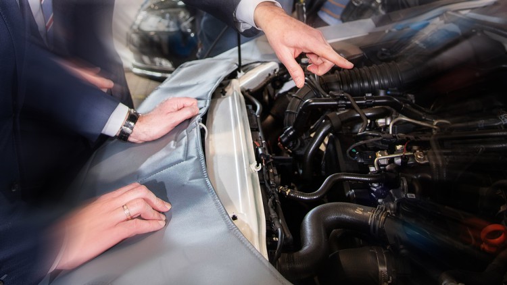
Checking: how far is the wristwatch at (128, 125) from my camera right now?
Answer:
77.0 cm
